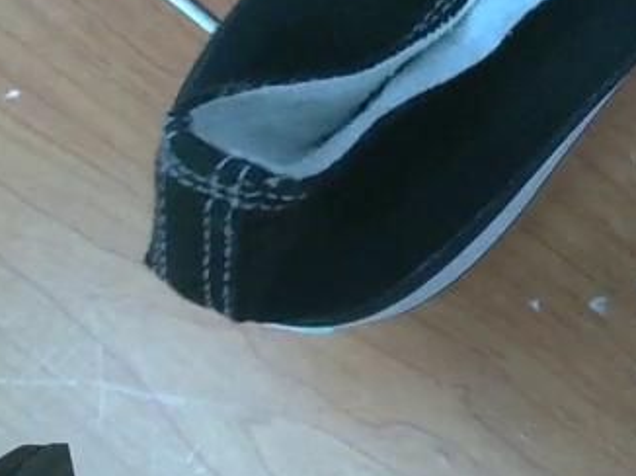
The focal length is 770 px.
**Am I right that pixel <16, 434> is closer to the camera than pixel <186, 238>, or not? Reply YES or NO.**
NO.

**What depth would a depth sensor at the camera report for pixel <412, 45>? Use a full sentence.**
Pixel <412, 45> lies at roughly 121 millimetres from the camera.

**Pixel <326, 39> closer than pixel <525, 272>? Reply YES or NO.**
YES.

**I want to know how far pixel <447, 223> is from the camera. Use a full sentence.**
The camera sees pixel <447, 223> at a depth of 124 millimetres.

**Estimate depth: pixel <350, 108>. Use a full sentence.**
The distance between the camera and pixel <350, 108> comes out to 119 millimetres.

